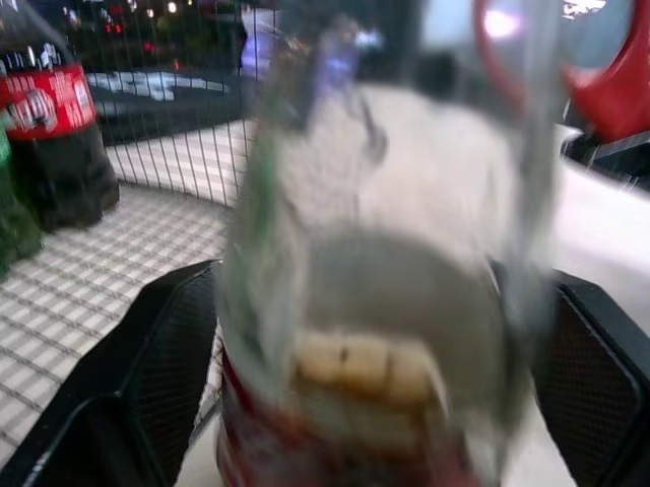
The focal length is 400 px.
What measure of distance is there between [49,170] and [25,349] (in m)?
0.109

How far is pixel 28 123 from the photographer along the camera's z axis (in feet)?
0.715

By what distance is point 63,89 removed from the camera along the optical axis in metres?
0.223

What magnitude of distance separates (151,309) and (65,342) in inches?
6.05

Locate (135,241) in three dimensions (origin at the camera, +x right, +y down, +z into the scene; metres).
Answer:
(-0.123, -0.002, 0.261)

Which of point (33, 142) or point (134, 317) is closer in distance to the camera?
point (134, 317)

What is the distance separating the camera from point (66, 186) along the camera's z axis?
0.248m

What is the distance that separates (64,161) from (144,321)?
223 millimetres

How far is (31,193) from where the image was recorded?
0.786ft

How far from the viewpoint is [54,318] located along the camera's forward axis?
20.1cm

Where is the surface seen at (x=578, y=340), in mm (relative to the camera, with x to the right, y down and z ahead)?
(44, 16, 69)

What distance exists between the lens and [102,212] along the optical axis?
0.278m

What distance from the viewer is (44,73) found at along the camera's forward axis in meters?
0.215

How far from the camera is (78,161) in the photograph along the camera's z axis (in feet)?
0.808

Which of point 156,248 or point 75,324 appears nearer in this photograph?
point 75,324

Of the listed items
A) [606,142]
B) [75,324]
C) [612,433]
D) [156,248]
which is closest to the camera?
[612,433]

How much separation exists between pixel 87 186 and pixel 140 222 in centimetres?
4.0

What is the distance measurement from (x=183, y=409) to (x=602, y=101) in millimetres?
138

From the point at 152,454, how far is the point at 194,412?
0.015m

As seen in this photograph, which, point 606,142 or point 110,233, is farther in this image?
point 110,233

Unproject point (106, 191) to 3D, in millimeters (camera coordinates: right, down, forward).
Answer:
(-149, -37, 274)

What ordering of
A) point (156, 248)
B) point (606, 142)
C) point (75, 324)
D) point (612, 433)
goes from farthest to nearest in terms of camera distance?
1. point (156, 248)
2. point (75, 324)
3. point (606, 142)
4. point (612, 433)

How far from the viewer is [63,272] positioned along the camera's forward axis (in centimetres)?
23.1
